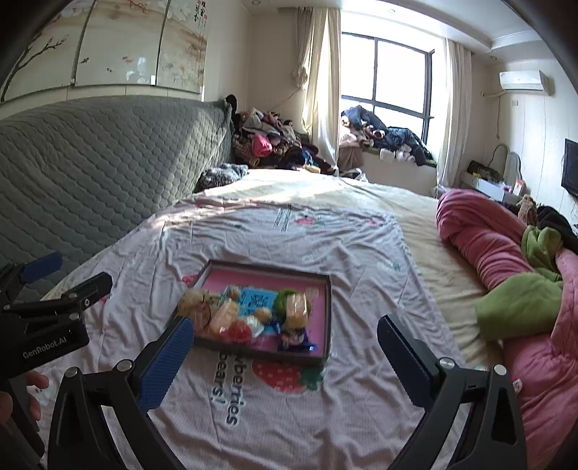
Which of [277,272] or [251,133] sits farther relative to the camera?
[251,133]

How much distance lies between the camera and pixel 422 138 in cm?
267.6

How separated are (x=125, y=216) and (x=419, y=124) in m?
3.791

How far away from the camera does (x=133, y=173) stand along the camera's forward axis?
2.443 ft

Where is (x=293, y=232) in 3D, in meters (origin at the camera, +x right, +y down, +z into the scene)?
(0.020, -0.068, 0.738)

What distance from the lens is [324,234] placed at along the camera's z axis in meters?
0.734

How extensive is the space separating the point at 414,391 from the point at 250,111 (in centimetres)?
227.5

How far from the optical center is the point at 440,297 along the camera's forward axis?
19.79 inches

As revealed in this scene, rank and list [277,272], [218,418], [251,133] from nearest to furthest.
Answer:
[218,418] → [277,272] → [251,133]

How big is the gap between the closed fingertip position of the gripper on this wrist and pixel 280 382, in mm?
261

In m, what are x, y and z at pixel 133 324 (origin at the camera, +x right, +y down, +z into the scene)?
(-0.328, 0.153, 0.375)

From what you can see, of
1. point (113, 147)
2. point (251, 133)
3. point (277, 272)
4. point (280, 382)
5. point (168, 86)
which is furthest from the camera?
point (251, 133)

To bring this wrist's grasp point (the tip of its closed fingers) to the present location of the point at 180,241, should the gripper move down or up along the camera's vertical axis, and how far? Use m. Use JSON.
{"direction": "up", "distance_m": 0.075}

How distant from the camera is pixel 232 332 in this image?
0.363m

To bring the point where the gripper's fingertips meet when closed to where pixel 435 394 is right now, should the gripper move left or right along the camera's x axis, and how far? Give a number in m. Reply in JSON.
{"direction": "right", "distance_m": 0.051}

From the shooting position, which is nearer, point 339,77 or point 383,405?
point 383,405

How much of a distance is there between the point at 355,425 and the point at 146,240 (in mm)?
764

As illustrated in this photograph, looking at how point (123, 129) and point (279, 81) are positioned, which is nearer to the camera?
point (123, 129)

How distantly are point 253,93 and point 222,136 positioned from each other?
52.35 inches

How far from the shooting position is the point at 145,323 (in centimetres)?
38.7

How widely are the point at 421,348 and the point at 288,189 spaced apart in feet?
4.043

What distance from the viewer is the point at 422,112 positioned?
246.4 cm

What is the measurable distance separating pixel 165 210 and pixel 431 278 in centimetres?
102.6

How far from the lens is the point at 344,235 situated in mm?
743

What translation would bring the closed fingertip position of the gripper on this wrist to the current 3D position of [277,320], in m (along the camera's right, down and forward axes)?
(-0.019, 0.092, 0.280)

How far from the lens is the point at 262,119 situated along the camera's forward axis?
1837 millimetres

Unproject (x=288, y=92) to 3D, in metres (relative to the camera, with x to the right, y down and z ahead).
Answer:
(0.015, -1.915, 2.145)
